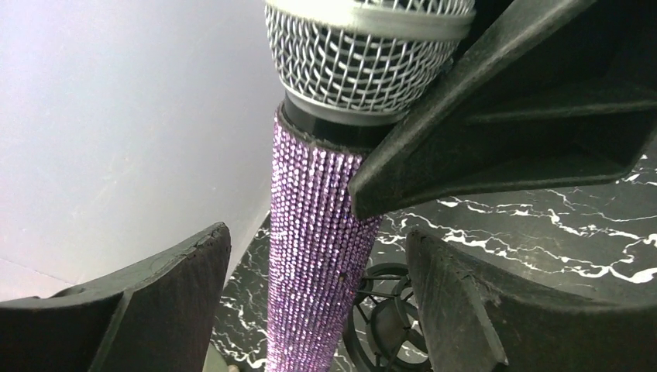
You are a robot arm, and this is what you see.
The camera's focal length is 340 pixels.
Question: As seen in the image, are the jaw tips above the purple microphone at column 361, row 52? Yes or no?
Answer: no

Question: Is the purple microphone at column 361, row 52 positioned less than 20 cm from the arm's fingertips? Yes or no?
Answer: yes

